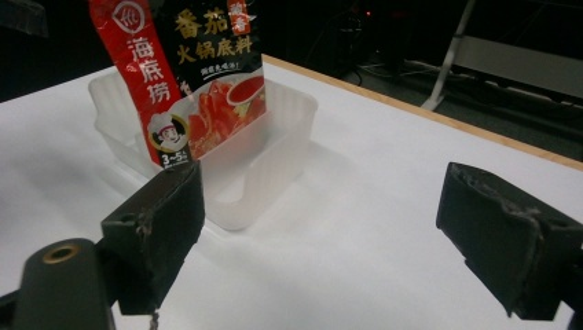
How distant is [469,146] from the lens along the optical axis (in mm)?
409

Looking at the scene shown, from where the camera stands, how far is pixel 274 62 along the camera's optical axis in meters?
0.628

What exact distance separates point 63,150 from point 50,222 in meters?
0.120

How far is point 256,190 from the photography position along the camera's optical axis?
266mm

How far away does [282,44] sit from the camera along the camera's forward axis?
1.591 m

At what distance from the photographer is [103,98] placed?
1.122ft

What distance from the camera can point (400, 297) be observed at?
0.827 ft

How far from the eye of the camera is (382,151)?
39.5 centimetres

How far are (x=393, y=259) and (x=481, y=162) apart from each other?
20.6cm

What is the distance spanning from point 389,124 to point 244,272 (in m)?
0.302

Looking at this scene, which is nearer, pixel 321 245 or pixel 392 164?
pixel 321 245

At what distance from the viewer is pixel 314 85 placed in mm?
525

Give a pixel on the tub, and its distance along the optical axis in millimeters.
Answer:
(275, 147), 259 millimeters

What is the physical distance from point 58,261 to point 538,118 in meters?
2.147

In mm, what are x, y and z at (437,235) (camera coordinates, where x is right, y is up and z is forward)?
(149, -71, 299)

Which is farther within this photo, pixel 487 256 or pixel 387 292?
pixel 387 292

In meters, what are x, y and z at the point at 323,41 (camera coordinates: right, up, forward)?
(0.187, 0.688, 1.655)

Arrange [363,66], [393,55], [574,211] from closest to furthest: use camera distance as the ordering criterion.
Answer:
[574,211]
[393,55]
[363,66]
